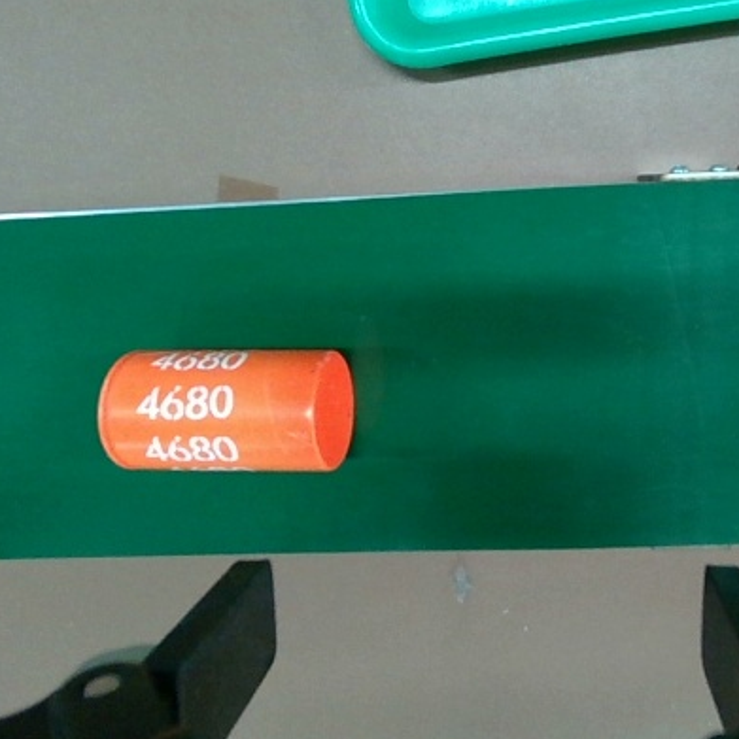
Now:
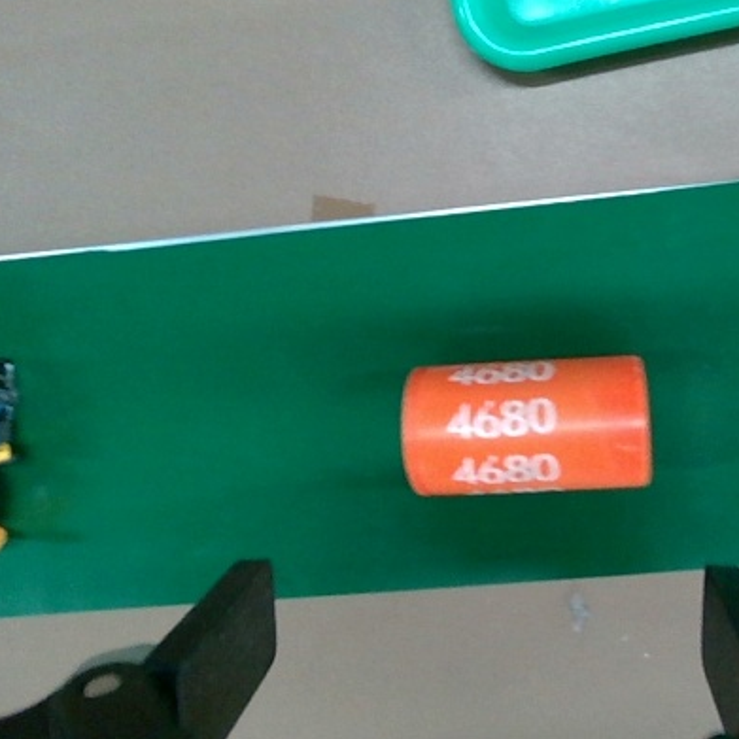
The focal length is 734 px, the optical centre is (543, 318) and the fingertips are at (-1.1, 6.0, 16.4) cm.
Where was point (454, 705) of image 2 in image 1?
[342, 668]
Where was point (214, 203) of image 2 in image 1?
[124, 177]
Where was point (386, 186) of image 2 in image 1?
[289, 170]
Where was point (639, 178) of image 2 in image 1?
[530, 175]
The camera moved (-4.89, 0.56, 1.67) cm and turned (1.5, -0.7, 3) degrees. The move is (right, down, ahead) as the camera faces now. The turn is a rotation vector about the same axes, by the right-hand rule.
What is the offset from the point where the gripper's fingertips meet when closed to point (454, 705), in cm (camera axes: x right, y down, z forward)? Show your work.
Same point in image 1: (342, 668)
Lens distortion: small
Corrected for the turn = (342, 668) rotated by (-1.5, 0.7, -3) degrees = (368, 701)
Shift in x = 368 - 454 = -86 px
Pixels from centre = 368 - 543 = -175 px
Depth = (focal length × move right - pixels from centre × move ahead) / shift = (734 × (-4.89) - (-175) × 1.67) / (-86) = (-3589.26 - (-292.25)) / (-86) = -3297.01 / (-86) = 38.3 cm
Right of the camera ≈ -4.7 cm
Down from the camera ≈ 20.4 cm
Offset = (right, down, depth) - fingertips = (-4.7, 20.4, 38.3) - (-1.1, 6.0, 16.4) = (-3.6, 14.4, 21.9) cm
Would closing now pinch that exact spot? no
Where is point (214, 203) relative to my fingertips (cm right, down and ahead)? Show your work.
Same point in image 1: (124, 177)
Lens distortion: small
Corrected for the turn = (124, 177) rotated by (-1.5, 0.7, -3) degrees = (131, 219)
Shift in x = 131 - 214 = -83 px
Pixels from centre = 131 - 543 = -412 px
Depth = (focal length × move right - pixels from centre × move ahead) / shift = (734 × (-4.89) - (-412) × 1.67) / (-83) = (-3589.26 - (-688.04)) / (-83) = -2901.22 / (-83) = 35.0 cm
Right of the camera ≈ -15.8 cm
Down from the camera ≈ -5.5 cm
Offset = (right, down, depth) - fingertips = (-15.8, -5.5, 35.0) - (-1.1, 6.0, 16.4) = (-14.7, -11.5, 18.6) cm
Would closing now pinch that exact spot? no
